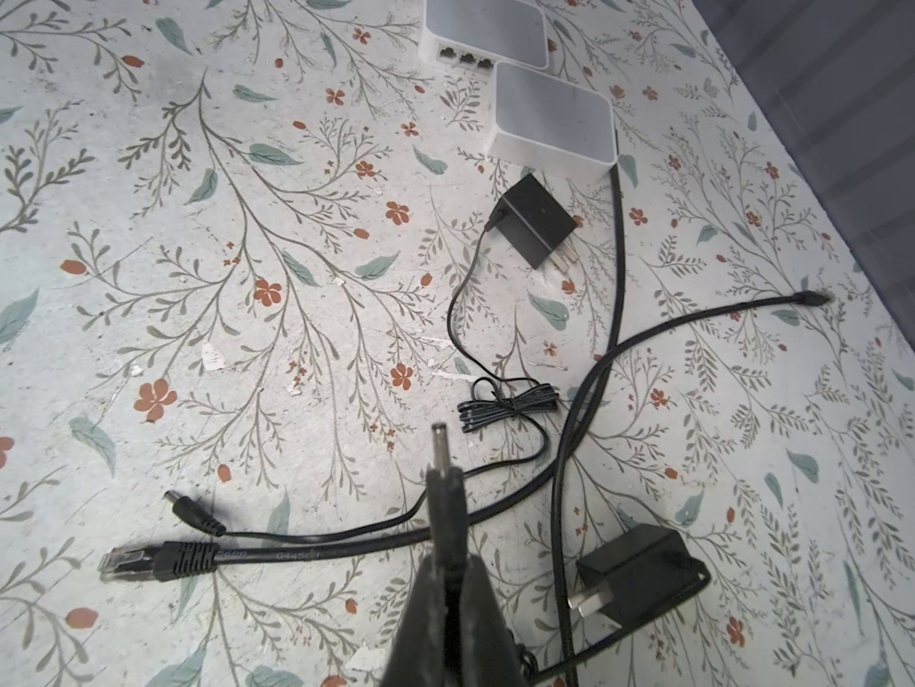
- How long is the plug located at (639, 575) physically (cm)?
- 6.6 cm
